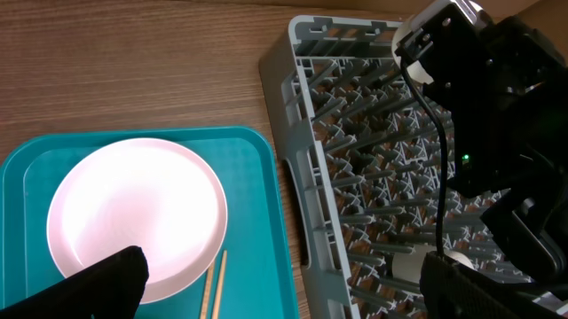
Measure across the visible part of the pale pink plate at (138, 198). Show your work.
Physical size ~ 18.4 cm
Edges: (58, 189), (221, 243)
Size in pixels = sqrt((221 - 58)**2 + (243 - 189)**2) = 172 px
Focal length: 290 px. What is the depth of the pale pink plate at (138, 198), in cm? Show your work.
Depth = focal length * physical size / size in pixels = 290 * 18.4 / 172 = 31.0 cm
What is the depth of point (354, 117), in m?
0.477
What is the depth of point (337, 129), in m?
0.442
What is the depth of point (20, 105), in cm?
32.2
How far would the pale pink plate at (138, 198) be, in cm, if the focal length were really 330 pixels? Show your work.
Depth = focal length * physical size / size in pixels = 330 * 18.4 / 172 = 35.3 cm
